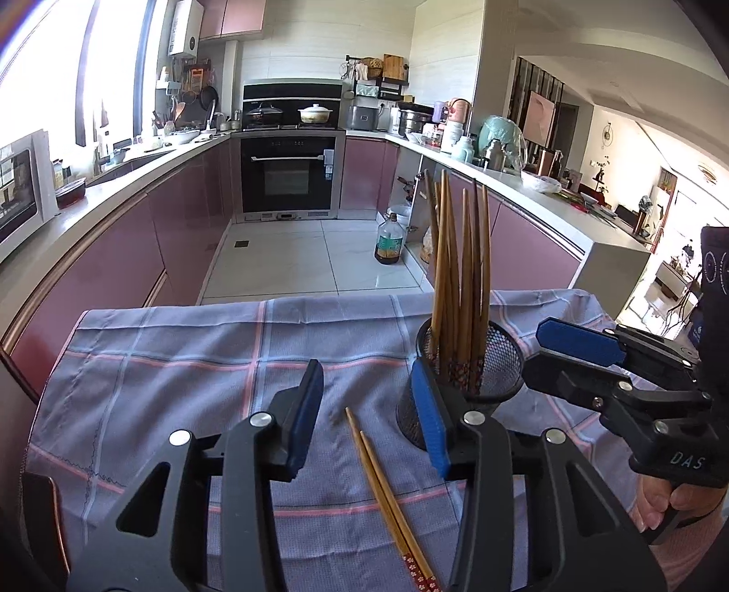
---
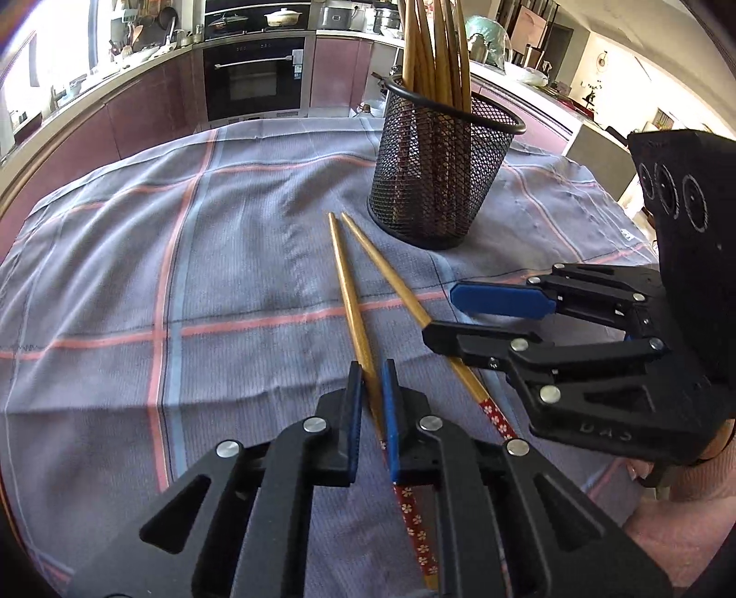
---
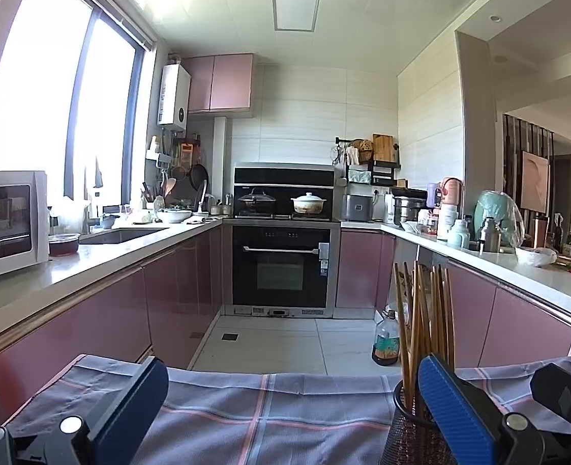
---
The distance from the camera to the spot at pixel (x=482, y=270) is 102.6 centimetres.
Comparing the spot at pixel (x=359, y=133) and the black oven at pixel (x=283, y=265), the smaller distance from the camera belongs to the black oven at pixel (x=283, y=265).
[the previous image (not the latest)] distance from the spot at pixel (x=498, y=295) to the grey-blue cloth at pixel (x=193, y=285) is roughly 17.1 centimetres
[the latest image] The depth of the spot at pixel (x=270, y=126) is 288.7 centimetres.
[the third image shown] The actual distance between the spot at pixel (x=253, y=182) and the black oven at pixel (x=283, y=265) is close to 84.9 centimetres.
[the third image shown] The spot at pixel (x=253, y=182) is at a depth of 281.8 centimetres.
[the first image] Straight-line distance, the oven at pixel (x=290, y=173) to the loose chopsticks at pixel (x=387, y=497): 230.4 centimetres.
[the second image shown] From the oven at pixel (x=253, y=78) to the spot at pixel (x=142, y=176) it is 213.7 centimetres.
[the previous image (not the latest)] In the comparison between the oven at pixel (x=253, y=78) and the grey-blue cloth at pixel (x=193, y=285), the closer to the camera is the grey-blue cloth.
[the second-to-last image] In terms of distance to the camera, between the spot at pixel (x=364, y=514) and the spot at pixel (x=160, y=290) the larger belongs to the spot at pixel (x=160, y=290).
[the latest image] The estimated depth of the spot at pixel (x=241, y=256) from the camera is 244.5 centimetres.
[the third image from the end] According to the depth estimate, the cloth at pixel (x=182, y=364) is 24.4 centimetres from the camera.
